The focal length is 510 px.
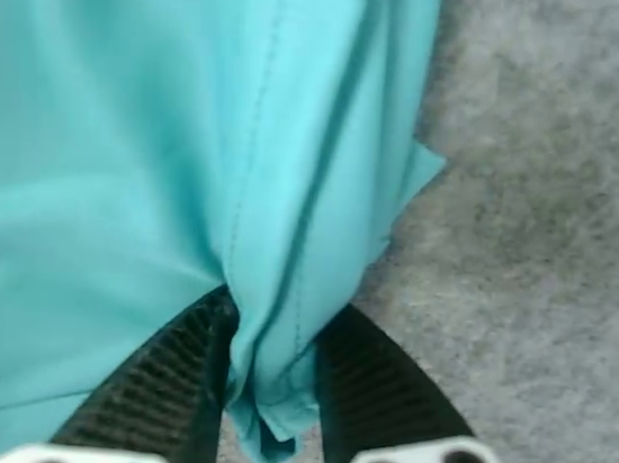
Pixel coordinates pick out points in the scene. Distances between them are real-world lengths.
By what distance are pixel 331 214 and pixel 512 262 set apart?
4.6 cm

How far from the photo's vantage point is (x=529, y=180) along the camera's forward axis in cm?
10.7

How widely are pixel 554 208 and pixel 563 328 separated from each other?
1.34 inches

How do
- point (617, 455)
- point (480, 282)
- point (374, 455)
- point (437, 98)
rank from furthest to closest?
point (617, 455) → point (480, 282) → point (437, 98) → point (374, 455)

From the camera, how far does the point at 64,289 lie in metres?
0.129

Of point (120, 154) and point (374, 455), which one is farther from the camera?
point (120, 154)

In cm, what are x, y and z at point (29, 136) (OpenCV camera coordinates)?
(-6.2, -2.1, 11.3)

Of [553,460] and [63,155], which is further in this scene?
[553,460]

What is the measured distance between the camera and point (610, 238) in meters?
0.114

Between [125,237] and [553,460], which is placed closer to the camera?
[125,237]

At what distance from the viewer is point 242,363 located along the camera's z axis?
11.3 cm

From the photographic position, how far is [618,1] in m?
0.091

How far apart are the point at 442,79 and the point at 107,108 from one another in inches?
2.73

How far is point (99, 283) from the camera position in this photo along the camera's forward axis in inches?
5.05

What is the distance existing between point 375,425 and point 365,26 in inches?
2.68

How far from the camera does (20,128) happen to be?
0.367ft

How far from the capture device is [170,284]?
12.7 cm

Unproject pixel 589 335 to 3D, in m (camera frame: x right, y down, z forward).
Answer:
(0.068, 0.026, 0.127)

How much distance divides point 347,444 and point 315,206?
4.4cm

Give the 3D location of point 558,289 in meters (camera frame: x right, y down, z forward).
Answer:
(0.058, 0.013, 0.121)

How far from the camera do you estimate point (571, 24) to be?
9.3 cm

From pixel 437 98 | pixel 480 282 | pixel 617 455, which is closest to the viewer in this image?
pixel 437 98

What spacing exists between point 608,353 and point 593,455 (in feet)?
0.128
